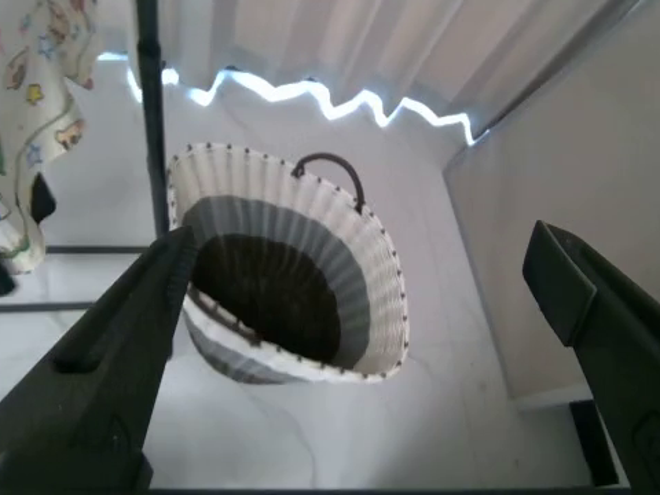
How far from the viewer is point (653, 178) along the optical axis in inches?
37.46

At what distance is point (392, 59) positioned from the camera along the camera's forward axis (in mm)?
1247

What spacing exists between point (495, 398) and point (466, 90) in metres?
0.92

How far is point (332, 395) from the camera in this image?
1114 millimetres

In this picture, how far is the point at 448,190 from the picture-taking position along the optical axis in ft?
4.83

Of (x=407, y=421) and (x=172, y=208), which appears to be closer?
(x=172, y=208)

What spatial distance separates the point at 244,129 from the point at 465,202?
0.73 meters

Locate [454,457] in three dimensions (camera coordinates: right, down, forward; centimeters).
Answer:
(32.5, 54.8, 115.3)

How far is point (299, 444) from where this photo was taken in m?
1.05

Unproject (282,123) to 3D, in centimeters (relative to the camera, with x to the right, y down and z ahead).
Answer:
(-14.4, -37.9, 135.3)

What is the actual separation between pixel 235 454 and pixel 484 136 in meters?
1.15

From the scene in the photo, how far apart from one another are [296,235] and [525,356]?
29.85 inches

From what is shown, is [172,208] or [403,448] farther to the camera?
[403,448]

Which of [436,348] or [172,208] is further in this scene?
[436,348]

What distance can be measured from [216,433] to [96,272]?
1.563ft

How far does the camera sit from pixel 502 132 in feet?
4.38

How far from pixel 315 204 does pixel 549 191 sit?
0.70m

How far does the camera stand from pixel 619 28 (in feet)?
3.37

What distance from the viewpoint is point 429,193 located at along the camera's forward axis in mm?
1439

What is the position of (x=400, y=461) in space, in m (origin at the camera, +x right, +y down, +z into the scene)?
(0.178, 0.536, 1.107)

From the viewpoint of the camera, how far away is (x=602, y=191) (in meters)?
1.05
